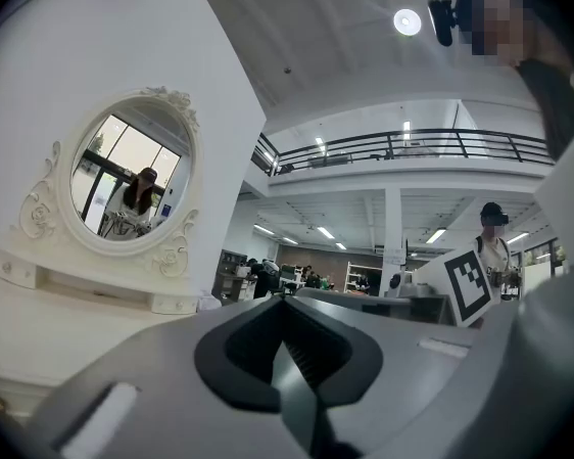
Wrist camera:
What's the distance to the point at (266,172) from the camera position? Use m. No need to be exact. 3.52 m.
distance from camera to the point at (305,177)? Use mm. 2931 mm.
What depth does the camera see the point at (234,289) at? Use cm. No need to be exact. 378 cm.
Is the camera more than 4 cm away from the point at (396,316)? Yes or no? Yes.
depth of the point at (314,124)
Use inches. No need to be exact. 174 in.
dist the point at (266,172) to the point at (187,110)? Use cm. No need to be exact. 314 cm.
